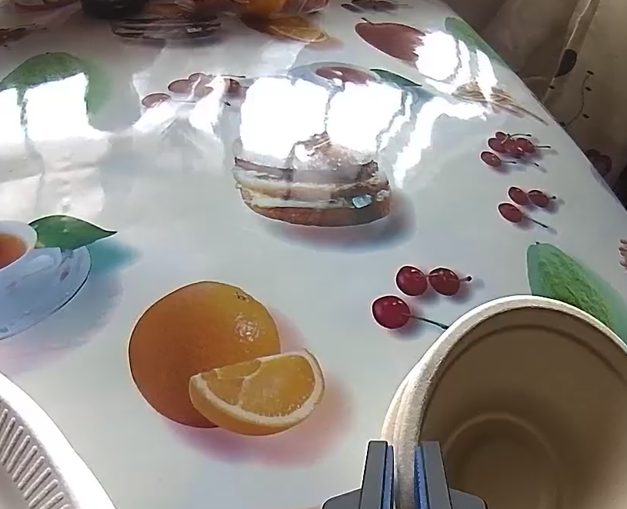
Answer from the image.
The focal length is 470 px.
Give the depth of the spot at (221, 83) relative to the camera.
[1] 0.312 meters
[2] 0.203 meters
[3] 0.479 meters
[1]

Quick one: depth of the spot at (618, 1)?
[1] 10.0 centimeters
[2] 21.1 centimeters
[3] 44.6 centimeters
[3]

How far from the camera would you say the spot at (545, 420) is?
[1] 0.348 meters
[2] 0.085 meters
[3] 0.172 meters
[3]

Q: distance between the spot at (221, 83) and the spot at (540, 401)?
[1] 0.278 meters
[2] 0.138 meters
[1]

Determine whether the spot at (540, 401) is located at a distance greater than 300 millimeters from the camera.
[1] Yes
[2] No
[2]

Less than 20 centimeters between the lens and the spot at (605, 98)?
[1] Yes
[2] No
[2]

